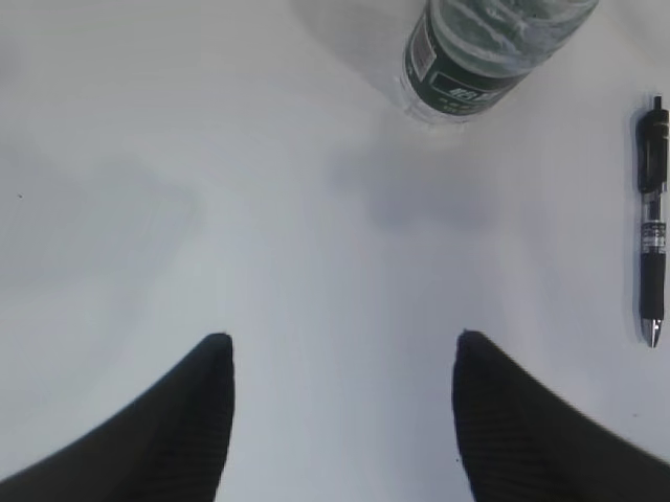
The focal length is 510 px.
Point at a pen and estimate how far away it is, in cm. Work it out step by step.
Position in the image: (651, 224)
Edges: (652, 98), (652, 347)
Size in the image = 347 - 98 = 249 px
True size ≈ 14.1 cm
Depth = focal length × true size / size in the image = 510 × 14.1 / 249 = 28.9 cm
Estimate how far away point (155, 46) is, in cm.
28.1
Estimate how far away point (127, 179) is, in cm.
27.5
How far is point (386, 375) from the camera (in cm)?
27.7
